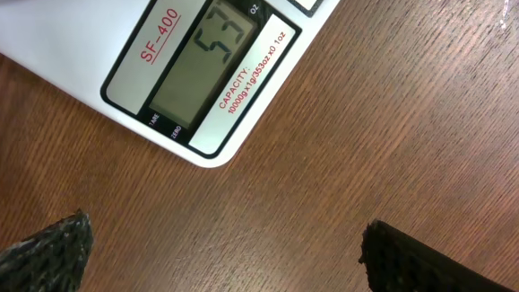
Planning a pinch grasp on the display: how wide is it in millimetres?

About 20 mm.

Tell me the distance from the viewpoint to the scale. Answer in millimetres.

115 mm, roughly.

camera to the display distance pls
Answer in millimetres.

Its depth is about 117 mm.

